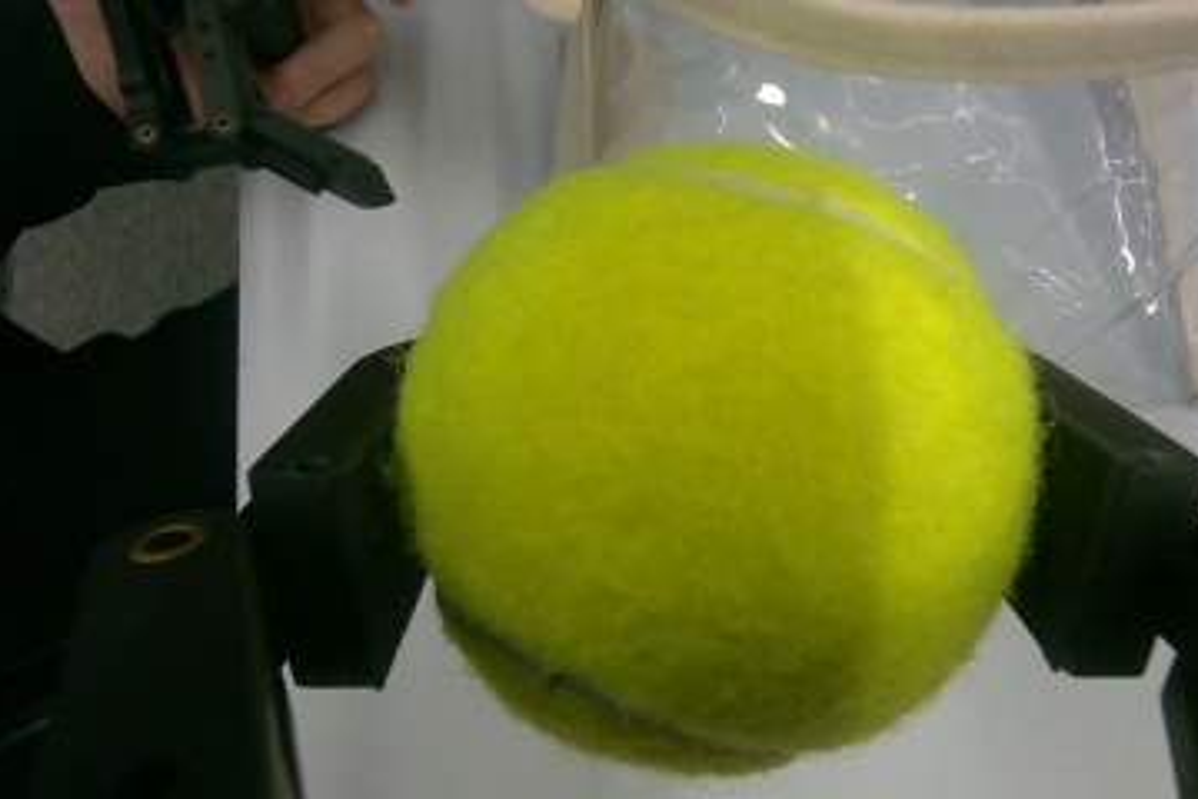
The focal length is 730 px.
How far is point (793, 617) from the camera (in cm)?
6.0
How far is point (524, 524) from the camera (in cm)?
6.5
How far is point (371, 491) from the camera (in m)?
0.077
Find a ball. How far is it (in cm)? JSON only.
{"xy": [720, 451], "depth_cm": 6.1}
